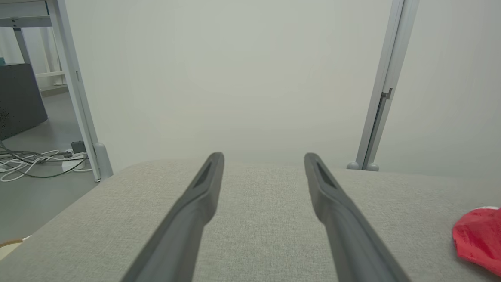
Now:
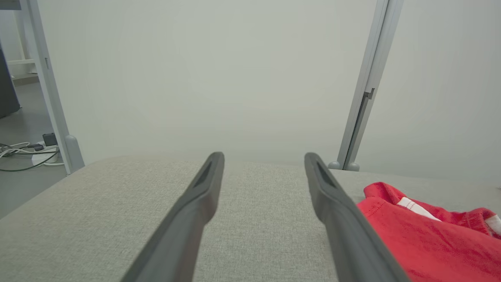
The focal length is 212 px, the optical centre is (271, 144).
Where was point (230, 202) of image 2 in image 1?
[260, 202]
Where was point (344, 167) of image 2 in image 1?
[363, 167]
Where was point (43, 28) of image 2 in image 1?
[74, 43]
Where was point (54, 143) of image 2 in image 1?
[82, 150]
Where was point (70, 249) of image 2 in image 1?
[119, 246]
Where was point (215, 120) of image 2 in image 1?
[235, 125]
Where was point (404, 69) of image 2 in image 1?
[421, 69]
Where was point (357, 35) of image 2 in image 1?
[373, 37]
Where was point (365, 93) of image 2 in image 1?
[382, 93]
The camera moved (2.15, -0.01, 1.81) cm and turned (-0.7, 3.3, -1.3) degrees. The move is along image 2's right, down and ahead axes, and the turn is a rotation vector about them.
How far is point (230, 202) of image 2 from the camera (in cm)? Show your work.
In image 1: (260, 202)
Lens distortion: small
Corrected for the turn = (260, 202) rotated by (0.7, -3.3, 1.3) degrees = (246, 199)
Parallax in x = 246 − 230 = 16 px
Pixels from centre = 246 − 271 = -25 px
Depth = (focal length × move right − pixels from centre × move ahead) / parallax = (212 × 2.15 − (-25) × 1.81) / 16 = (455.8 − (-45.25)) / 16 = 501.05 / 16 = 31.3 cm
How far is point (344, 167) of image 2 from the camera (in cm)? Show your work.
In image 1: (363, 167)
Lens distortion: small
Corrected for the turn = (363, 167) rotated by (0.7, -3.3, 1.3) degrees = (348, 166)
Parallax in x = 348 − 344 = 4 px, too small to triangulate
Depth ≈ 76.6 cm
